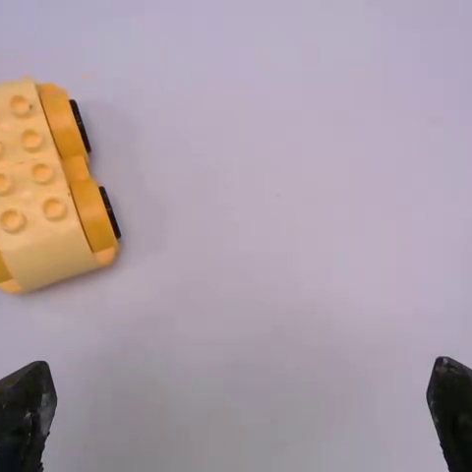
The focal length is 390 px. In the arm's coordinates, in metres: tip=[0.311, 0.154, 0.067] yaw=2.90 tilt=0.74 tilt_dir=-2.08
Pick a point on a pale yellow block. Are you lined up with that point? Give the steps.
Pale yellow block: pixel (38, 231)
Where the gripper would land, going straight down: (193, 362)
Gap right in the image ≈ -0.068 m
Gap up in the image ≈ 0.052 m
Image right, in the arm's axes = (cos(yaw), sin(yaw)) = (cos(2.90), sin(2.90)) = (-0.971, 0.239)
Image up, in the arm's axes = (-sin(yaw), cos(yaw)) = (-0.239, -0.971)
Move = gap right × image right + gap up × image up = -0.068 × (-0.971, 0.239) + 0.052 × (-0.239, -0.971) = (0.054, -0.067) m
Goal = tip + move = (0.311, 0.154) + (0.054, -0.067) = (0.365, 0.087) m
Distance to move = √(0.054² + (-0.067)²) = 0.086 m
Lined up (within 0.02 m)? 0.086 ≥ 0.02, so no
